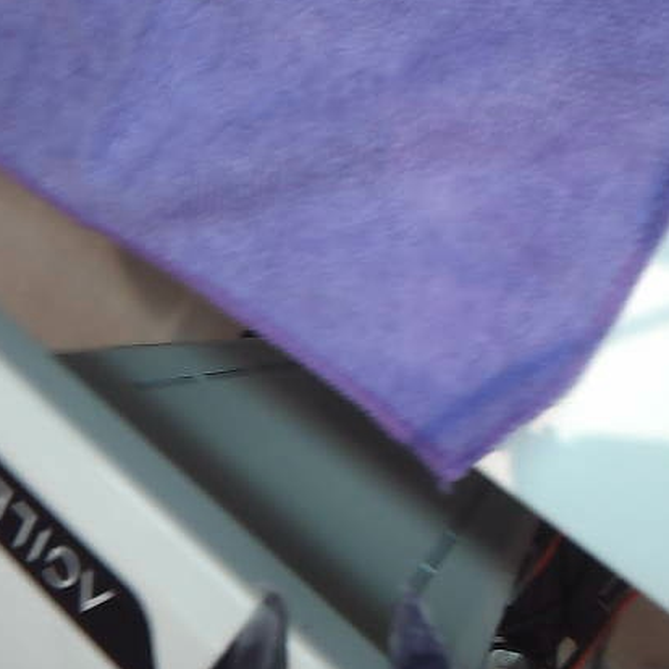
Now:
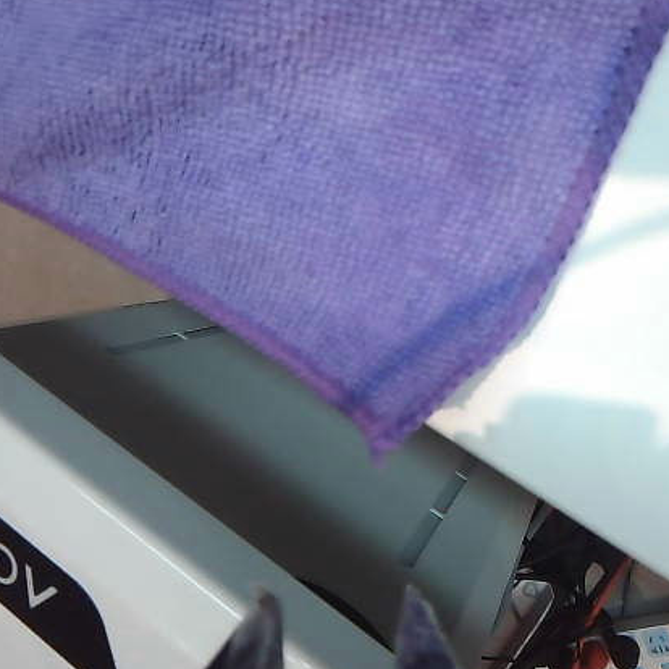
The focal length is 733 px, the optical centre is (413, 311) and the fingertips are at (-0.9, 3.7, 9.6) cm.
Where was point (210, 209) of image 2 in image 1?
[312, 270]
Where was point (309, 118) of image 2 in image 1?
[407, 206]
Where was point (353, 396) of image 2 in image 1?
[419, 435]
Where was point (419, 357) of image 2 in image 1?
[478, 406]
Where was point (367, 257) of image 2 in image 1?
[439, 322]
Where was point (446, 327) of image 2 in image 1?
[501, 384]
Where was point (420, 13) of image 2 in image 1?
[510, 137]
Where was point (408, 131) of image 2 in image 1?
[486, 225]
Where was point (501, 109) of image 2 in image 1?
[565, 215]
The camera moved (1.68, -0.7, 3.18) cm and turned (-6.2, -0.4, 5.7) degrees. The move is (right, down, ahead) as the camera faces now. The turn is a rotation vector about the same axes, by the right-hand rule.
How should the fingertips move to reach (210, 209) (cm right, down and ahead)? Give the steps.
Same point in image 1: (312, 270)
Lens distortion: small
With the camera's turn undone = (312, 270) rotated by (6.2, 0.4, -5.7) degrees = (309, 200)
Shift in x = 309 − 210 = 99 px
Pixels from centre = 309 − 413 = -104 px
Depth = (focal length × move right − pixels from centre × move ahead) ÷ shift = (733 × 1.68 − (-104) × 3.18) ÷ 99 = (1231.44 − (-330.72)) ÷ 99 = 1562.16 ÷ 99 = 15.8 cm
Right of the camera = (x − centre x) × depth ÷ focal length = (210 − 413) × 15.8 ÷ 733 = -4.4 cm
Down from the camera = (y − centre y) × depth ÷ focal length = (209 − 311) × 15.8 ÷ 733 = -2.2 cm
From the fingertips = (right, down, depth) − fingertips = (-4.4, -2.2, 15.8) − (-0.9, 3.7, 9.6) = (-3.5, -5.9, 6.2) cm
Between the fingers? no
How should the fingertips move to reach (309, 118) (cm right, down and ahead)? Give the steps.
Same point in image 1: (407, 206)
Lens distortion: small
With the camera's turn undone = (407, 206) rotated by (6.2, 0.4, -5.7) degrees = (397, 124)
Shift in x = 397 − 309 = 88 px
Pixels from centre = 397 − 413 = -16 px
Depth = (focal length × move right − pixels from centre × move ahead) ÷ shift = (733 × 1.68 − (-16) × 3.18) ÷ 88 = (1231.44 − (-50.88)) ÷ 88 = 1282.32 ÷ 88 = 14.6 cm
Right of the camera = (x − centre x) × depth ÷ focal length = (309 − 413) × 14.6 ÷ 733 = -2.1 cm
Down from the camera = (y − centre y) × depth ÷ focal length = (118 − 311) × 14.6 ÷ 733 = -3.8 cm
From the fingertips = (right, down, depth) − fingertips = (-2.1, -3.8, 14.6) − (-0.9, 3.7, 9.6) = (-1.2, -7.5, 5.0) cm
Between the fingers? no
